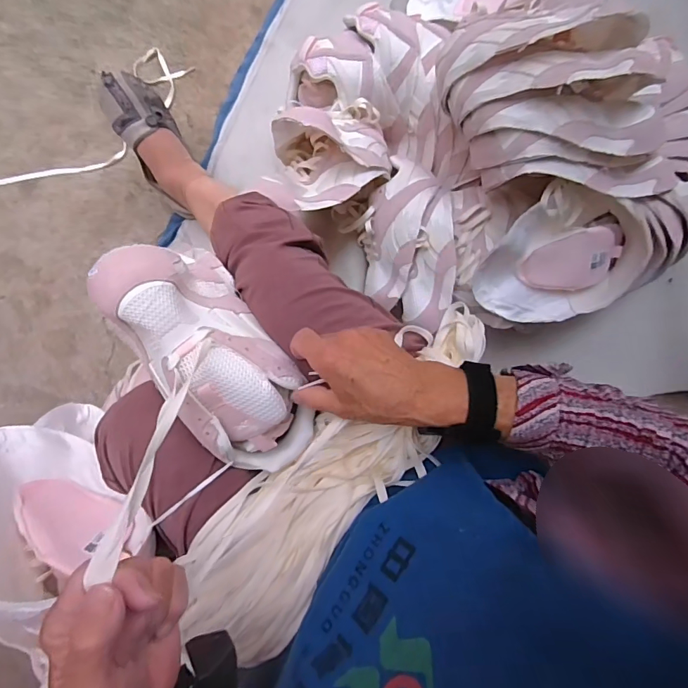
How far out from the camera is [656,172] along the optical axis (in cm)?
53.4

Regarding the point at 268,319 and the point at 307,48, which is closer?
the point at 268,319

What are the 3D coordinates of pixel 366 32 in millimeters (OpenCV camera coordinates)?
(31, -427, 588)

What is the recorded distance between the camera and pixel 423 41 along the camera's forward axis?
0.617m

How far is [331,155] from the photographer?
599 millimetres

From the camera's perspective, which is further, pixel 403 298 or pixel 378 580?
pixel 403 298

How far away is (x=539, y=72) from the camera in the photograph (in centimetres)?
46.3

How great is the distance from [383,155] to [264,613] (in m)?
0.585

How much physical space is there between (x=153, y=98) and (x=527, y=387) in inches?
25.78

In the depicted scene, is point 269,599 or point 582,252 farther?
point 582,252

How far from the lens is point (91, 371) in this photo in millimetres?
785

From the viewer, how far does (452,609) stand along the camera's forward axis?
0.290 meters

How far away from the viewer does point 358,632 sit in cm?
31.8

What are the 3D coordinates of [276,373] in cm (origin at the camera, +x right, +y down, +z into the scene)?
(-6.1, 2.6, 38.7)

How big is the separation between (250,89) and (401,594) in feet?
2.591

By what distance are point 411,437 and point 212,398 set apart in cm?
18.4

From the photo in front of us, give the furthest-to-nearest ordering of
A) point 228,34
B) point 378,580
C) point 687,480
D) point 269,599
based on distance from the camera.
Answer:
1. point 228,34
2. point 269,599
3. point 378,580
4. point 687,480

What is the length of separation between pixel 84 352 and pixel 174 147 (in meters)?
0.407

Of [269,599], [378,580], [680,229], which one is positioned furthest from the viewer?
[680,229]

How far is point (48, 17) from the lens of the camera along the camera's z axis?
754 mm

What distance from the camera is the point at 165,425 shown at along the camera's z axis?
0.997 ft

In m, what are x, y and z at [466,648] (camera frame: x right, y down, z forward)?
(0.076, 0.189, 0.267)

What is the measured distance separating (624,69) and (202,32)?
68.2 centimetres
